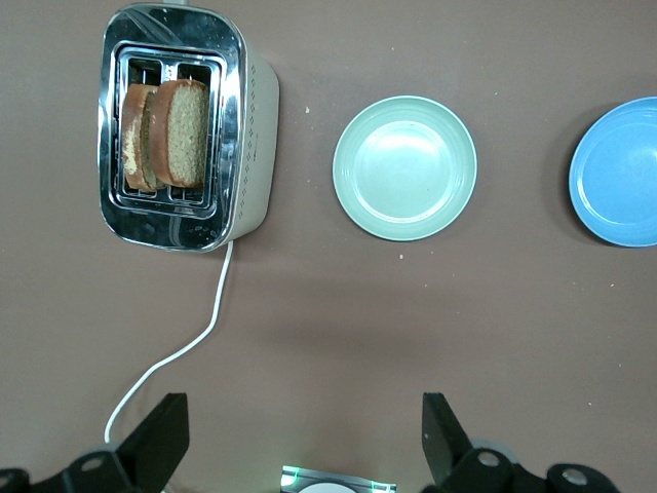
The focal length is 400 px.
How much distance separates the camera from the spot at pixel <301, 362>? Answer in centimeters. No need to be exact. Number only.
64
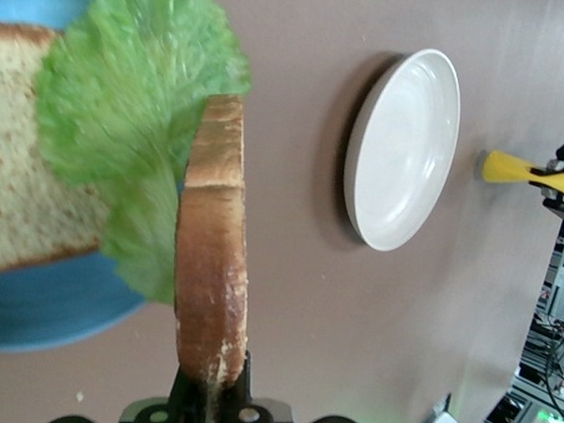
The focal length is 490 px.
How much distance separates the camera from the spot at pixel <150, 157>? Answer in centimeters. No need to be exact. Number only.
21
